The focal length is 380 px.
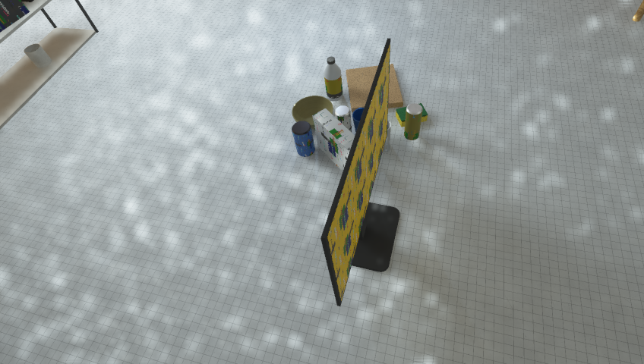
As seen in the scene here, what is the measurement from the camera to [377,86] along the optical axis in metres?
0.859

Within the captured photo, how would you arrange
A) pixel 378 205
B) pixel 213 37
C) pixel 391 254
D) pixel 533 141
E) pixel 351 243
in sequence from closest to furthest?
1. pixel 351 243
2. pixel 391 254
3. pixel 378 205
4. pixel 533 141
5. pixel 213 37

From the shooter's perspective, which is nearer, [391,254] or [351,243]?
[351,243]

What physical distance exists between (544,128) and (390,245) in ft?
2.324

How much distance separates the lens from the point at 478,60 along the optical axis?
1.576 meters

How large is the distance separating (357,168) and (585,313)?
71.4 centimetres

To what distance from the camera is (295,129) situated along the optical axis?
1.290 meters

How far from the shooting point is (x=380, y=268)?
108.7 centimetres

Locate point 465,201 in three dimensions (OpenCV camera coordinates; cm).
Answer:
(44.6, 6.0, 119.6)

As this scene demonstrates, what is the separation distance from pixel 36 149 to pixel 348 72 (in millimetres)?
1308

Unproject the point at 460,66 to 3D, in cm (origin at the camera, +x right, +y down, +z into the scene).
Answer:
(56.5, -47.2, 156.6)

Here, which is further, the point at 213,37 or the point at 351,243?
the point at 213,37

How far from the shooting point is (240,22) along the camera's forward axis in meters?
1.947

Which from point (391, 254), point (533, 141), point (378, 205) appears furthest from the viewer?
point (533, 141)

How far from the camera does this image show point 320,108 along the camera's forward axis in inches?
58.44

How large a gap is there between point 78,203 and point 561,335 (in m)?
1.544

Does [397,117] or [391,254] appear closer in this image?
[391,254]

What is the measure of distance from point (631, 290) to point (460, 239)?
0.428 meters

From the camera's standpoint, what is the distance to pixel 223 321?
105.9 centimetres

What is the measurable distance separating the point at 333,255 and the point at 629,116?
4.108 feet

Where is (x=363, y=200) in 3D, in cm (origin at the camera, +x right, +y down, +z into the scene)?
(10.2, 4.6, 95.0)

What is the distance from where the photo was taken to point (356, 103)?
4.826ft

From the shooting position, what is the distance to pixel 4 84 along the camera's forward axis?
1836 mm
